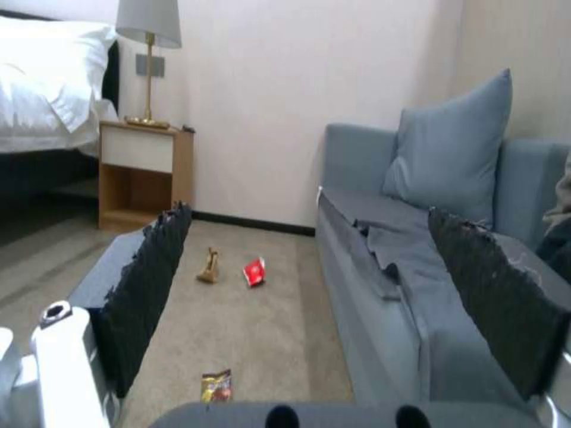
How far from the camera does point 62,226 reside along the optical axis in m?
1.49

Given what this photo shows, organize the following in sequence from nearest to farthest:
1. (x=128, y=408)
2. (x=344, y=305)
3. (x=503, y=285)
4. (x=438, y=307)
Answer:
(x=503, y=285) → (x=438, y=307) → (x=128, y=408) → (x=344, y=305)

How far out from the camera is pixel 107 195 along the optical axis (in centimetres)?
155.0

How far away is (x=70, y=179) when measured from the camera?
1.42 m

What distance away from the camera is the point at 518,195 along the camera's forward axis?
1.07 metres

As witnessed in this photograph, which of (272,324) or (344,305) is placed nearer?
(344,305)

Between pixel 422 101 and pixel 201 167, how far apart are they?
57.36 inches

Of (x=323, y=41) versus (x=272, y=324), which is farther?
(x=323, y=41)

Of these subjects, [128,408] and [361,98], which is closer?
[128,408]

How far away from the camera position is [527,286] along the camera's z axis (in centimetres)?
8.3

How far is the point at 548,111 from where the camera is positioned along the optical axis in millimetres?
1094

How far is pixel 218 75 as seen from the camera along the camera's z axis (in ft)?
5.92

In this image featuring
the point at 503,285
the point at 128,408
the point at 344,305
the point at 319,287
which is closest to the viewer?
the point at 503,285

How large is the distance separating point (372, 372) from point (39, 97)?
55.52 inches

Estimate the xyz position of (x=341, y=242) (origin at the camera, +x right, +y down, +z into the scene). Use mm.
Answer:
(182, 66, 936)

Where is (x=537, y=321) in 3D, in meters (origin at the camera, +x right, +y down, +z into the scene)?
(0.071, 0.022, 0.080)

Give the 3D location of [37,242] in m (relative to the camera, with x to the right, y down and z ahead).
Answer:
(-1.121, 0.091, 1.289)

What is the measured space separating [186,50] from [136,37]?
0.33 meters

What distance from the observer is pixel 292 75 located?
71.12 inches

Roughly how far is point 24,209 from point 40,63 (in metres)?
0.78

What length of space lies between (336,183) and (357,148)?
0.20m

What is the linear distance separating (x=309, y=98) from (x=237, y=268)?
0.95 metres

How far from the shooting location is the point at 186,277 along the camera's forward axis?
122.7cm
